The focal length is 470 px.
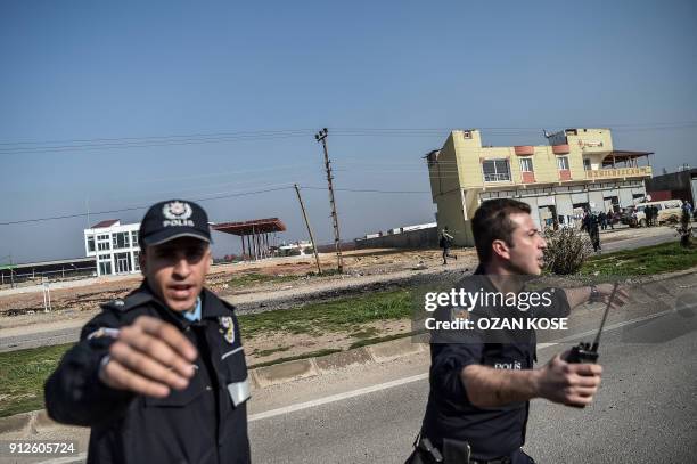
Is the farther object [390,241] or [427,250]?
[390,241]

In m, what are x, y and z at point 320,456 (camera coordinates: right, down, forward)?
(-0.22, 1.79, 3.77)

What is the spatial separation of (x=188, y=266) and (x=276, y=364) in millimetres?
4793

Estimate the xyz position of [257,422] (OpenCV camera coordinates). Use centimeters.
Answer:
(-89, 186, 463)

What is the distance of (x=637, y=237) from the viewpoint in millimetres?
27984

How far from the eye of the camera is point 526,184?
44.6m

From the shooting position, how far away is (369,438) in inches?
157

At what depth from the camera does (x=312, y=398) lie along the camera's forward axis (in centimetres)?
518

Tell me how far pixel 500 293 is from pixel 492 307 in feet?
0.24

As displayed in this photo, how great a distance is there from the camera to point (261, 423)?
15.1ft

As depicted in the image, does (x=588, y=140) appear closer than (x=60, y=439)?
No

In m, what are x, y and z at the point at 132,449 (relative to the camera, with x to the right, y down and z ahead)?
(-0.68, 0.68, 1.48)

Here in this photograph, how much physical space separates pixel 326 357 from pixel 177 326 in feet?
16.1

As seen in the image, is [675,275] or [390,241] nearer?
[675,275]

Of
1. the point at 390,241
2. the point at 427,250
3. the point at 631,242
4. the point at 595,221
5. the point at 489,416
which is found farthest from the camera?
the point at 390,241

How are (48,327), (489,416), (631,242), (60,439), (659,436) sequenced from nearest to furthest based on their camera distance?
(489,416), (659,436), (60,439), (48,327), (631,242)

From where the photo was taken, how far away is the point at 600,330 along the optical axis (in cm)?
150

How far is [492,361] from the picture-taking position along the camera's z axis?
1.73m

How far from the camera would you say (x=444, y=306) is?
67.4 inches

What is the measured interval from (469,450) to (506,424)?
20 cm

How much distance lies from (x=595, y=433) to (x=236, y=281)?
2777cm

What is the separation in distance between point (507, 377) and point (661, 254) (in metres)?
15.9

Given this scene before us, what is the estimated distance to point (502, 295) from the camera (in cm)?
174
